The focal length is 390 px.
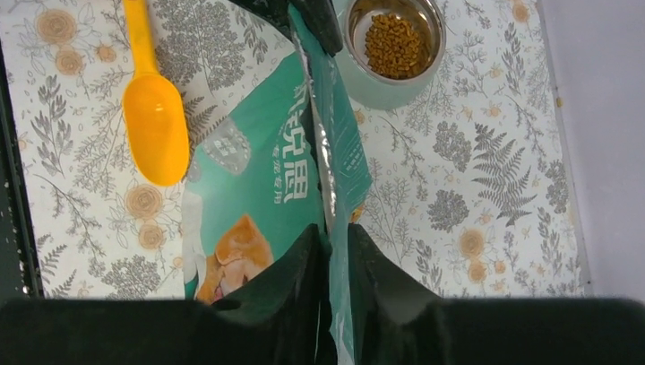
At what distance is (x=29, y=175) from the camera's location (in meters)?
0.428

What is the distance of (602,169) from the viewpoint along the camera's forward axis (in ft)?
1.791

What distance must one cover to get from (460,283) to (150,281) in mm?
398

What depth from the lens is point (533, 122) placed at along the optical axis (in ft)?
1.857

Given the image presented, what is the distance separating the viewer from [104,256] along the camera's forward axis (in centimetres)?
44.1

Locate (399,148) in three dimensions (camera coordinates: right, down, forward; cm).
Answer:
(10.5, -4.6, 52.0)

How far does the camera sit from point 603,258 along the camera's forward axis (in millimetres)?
569

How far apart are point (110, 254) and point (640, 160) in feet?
2.195

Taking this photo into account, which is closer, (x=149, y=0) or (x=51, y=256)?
(x=51, y=256)

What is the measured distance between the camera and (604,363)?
0.095ft

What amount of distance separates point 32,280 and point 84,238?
0.065 metres

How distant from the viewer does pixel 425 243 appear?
0.522m

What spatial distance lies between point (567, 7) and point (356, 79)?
354mm

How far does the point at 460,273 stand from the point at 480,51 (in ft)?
1.046

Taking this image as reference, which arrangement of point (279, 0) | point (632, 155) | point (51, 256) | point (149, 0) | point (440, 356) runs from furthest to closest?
point (632, 155)
point (149, 0)
point (51, 256)
point (279, 0)
point (440, 356)

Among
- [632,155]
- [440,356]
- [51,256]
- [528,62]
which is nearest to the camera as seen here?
[440,356]

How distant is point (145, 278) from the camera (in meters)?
0.449

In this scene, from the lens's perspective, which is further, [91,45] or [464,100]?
[464,100]

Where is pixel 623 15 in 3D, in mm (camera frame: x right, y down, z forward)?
(387, -215, 479)

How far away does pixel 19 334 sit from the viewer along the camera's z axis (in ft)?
0.107

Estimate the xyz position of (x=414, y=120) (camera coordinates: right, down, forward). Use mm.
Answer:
(126, -84, 525)

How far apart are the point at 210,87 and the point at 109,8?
0.463ft
